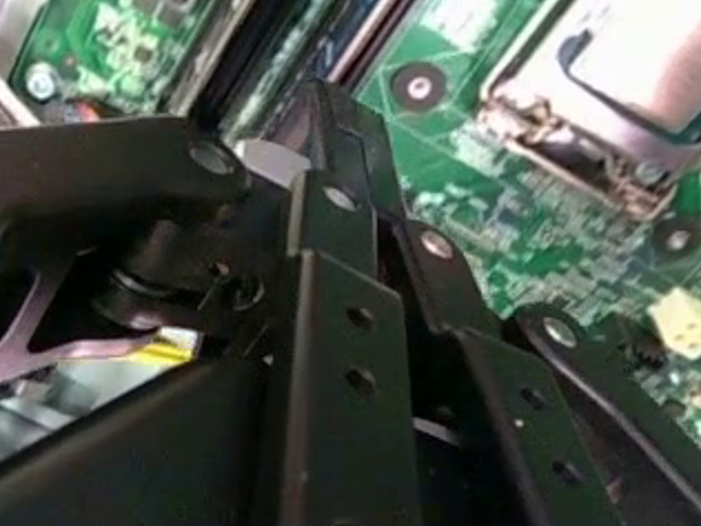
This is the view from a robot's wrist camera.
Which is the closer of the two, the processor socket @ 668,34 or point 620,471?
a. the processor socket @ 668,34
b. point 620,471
b.
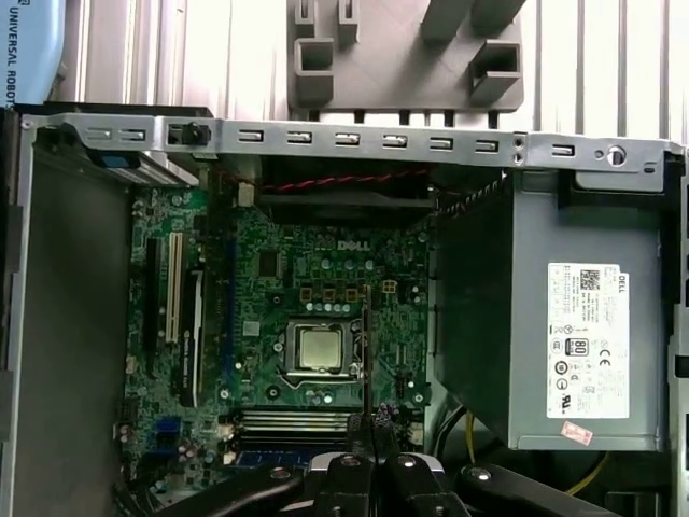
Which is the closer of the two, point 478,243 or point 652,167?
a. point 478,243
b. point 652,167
b.
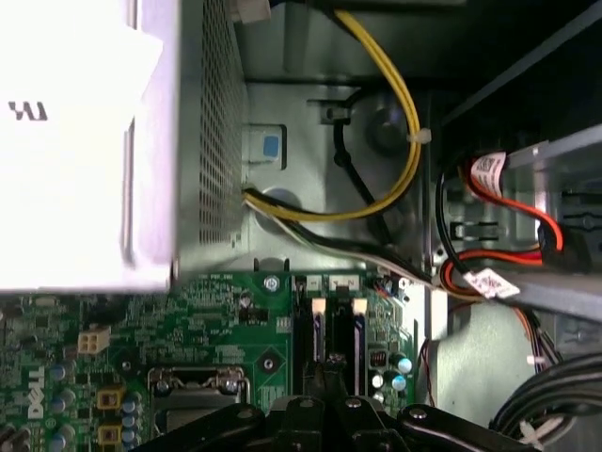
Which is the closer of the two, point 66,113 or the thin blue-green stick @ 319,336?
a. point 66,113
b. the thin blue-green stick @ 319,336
a.
